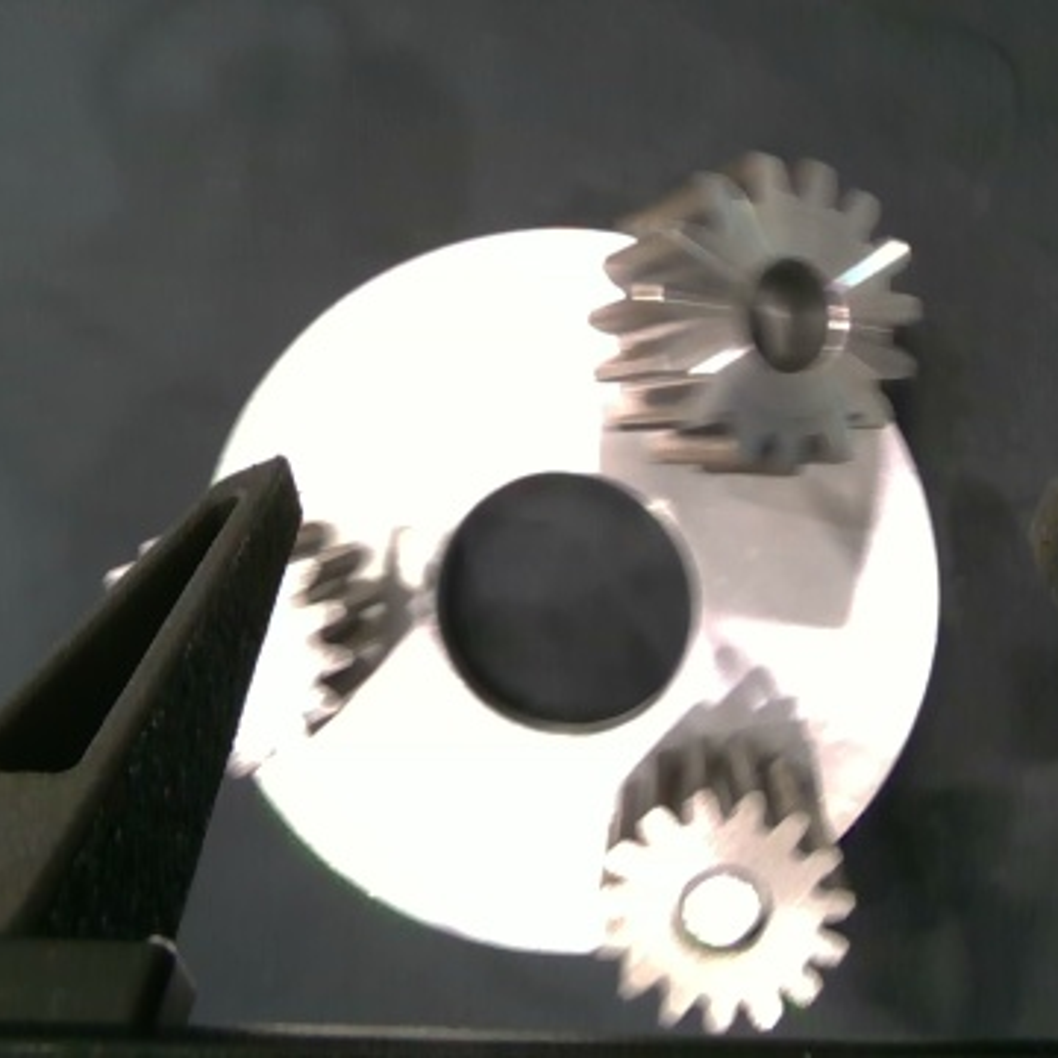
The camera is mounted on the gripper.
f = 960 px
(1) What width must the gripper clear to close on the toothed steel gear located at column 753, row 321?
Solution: 0.038 meters
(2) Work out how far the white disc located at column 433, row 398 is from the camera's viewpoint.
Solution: 0.177 meters
